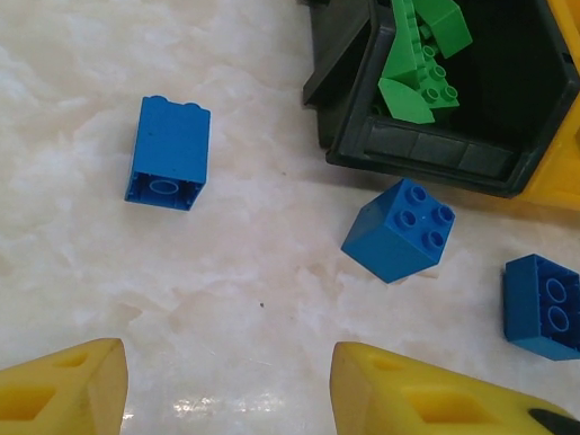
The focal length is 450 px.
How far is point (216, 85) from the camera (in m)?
0.26
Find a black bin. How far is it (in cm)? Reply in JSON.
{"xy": [351, 96], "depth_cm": 20.8}
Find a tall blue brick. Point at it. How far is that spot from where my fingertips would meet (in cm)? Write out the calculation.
Where the fingertips would meet: pixel (229, 362), depth ~ 9.4 cm
Tall blue brick: pixel (168, 152), depth ~ 19.0 cm
Ahead = object depth - fingertip depth = 19.0 - 9.4 = 9.6 cm
Right of the fingertips ~ -2.5 cm
Down from the fingertips ~ -5.5 cm
Total distance = sqrt(ahead**2 + right**2 + down**2) = sqrt(9.6**2 + (-2.5)**2 + (-5.5)**2) = 11.3 cm
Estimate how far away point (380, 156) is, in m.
0.23
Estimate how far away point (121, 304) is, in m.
0.19
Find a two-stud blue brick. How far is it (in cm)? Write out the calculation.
Pixel: (545, 307)
Edge pixels: (540, 256), (547, 357)
Size in pixels = sqrt((547 - 540)**2 + (357 - 256)**2) = 101 px
Actual size ~ 5.4 cm
Depth = focal length * actual size / size in pixels = 450 * 5.4 / 101 = 24.1 cm
